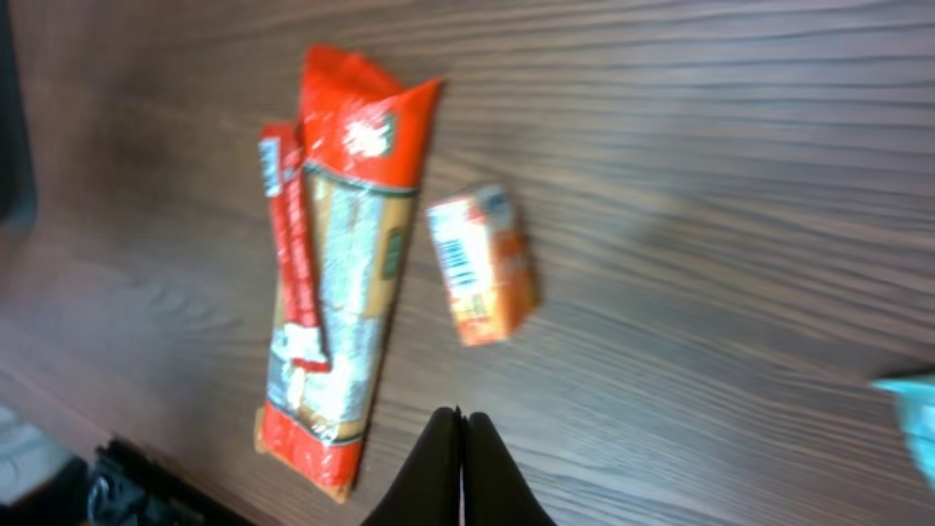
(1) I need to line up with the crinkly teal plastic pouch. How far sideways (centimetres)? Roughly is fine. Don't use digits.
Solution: twenty centimetres right
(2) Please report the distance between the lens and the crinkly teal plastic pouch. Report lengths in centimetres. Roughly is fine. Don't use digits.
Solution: twenty-one centimetres
